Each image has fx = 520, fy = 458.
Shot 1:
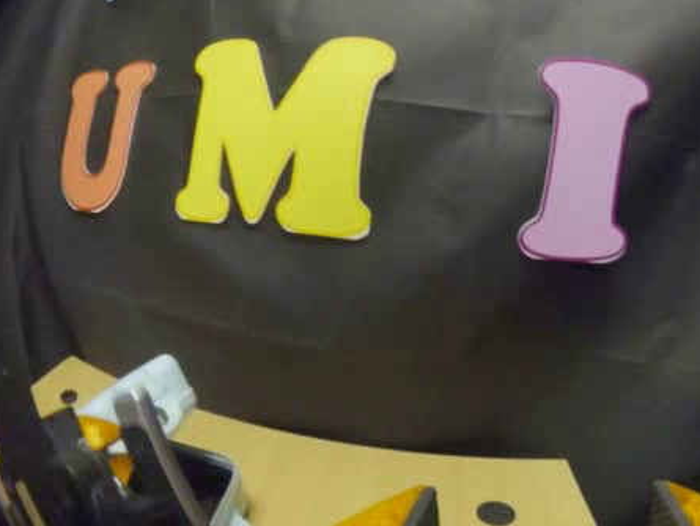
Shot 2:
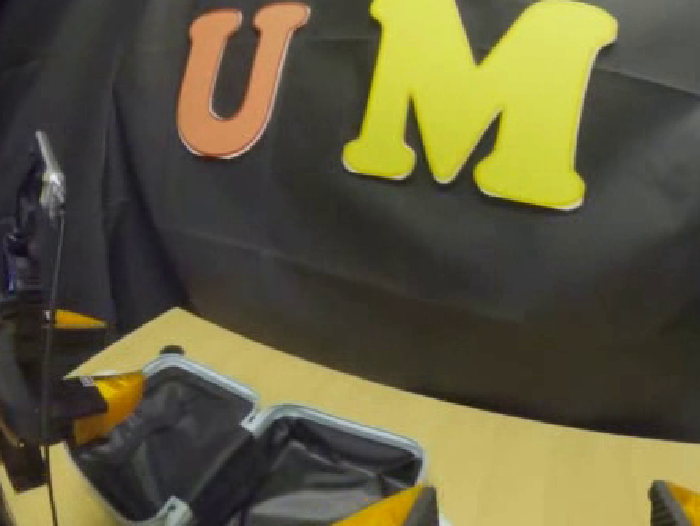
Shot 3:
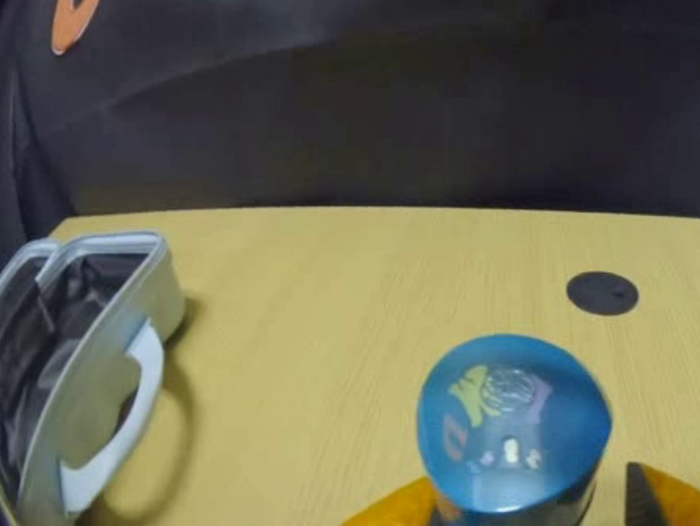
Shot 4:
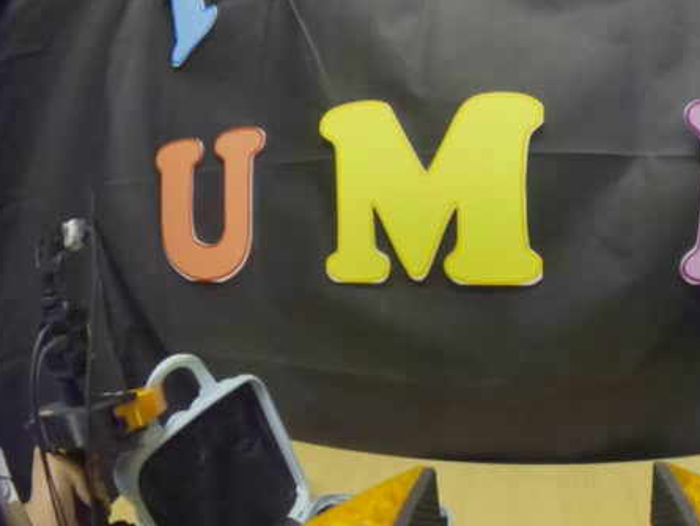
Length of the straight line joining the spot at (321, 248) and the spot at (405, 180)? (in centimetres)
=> 20.7 centimetres
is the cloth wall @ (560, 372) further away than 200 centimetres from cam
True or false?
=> false
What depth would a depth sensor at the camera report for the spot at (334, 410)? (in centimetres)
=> 92.8 centimetres
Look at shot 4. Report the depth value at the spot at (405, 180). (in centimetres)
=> 75.4 centimetres
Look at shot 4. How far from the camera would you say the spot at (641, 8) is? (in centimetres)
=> 56.5 centimetres
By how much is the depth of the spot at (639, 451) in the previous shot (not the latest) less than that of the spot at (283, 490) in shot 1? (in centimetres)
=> 44.4 centimetres
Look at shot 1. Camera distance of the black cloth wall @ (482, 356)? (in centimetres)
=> 70.4 centimetres
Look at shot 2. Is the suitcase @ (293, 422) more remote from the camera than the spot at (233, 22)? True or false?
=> false
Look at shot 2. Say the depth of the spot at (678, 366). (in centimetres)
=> 59.0 centimetres
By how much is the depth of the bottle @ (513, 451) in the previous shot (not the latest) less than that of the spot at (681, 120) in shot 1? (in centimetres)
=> 49.9 centimetres
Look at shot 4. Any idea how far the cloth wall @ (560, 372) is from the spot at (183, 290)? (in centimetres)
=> 79.4 centimetres
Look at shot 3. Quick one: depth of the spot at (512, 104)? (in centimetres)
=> 42.6 centimetres
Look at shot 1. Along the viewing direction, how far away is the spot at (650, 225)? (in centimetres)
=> 61.8 centimetres
